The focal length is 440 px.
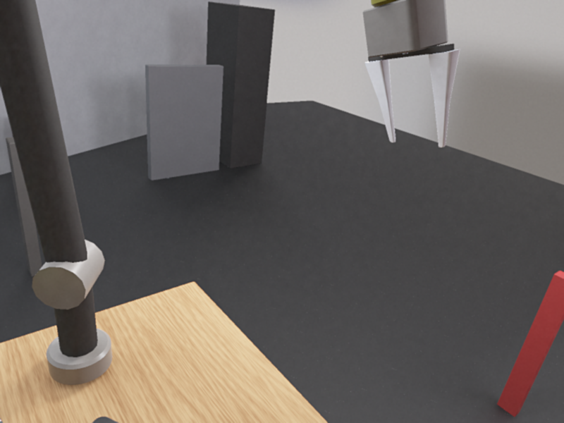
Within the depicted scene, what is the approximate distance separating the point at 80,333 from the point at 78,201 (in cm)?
236.0

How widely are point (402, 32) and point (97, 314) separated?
59.8cm

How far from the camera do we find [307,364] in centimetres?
166.0

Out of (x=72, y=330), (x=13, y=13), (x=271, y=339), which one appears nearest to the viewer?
(x=13, y=13)

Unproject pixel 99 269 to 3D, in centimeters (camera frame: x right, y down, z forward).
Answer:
(-23.2, 7.4, 55.8)

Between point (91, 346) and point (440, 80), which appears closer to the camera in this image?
point (440, 80)

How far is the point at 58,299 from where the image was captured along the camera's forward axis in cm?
51.8

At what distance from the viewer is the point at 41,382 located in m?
0.571

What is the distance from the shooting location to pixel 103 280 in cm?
199.6

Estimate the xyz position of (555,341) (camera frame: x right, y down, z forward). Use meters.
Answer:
(1.210, 0.576, 1.941)

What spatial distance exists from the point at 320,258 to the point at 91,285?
74.79 inches

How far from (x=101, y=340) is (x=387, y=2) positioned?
0.544 metres

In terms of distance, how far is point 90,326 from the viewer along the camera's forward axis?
565mm

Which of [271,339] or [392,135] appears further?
[271,339]

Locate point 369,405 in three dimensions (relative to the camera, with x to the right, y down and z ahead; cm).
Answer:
(30.4, 67.3, 151.8)

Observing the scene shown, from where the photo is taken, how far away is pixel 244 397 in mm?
582

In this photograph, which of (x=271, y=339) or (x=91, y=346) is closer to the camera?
(x=91, y=346)

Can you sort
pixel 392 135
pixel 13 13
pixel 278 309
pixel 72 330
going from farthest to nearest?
pixel 278 309, pixel 72 330, pixel 392 135, pixel 13 13

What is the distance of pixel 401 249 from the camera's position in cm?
255.7

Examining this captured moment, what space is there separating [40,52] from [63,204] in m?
0.158

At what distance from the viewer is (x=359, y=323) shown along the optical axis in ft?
6.280

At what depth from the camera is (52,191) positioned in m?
0.472

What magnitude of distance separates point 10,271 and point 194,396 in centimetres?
179.7
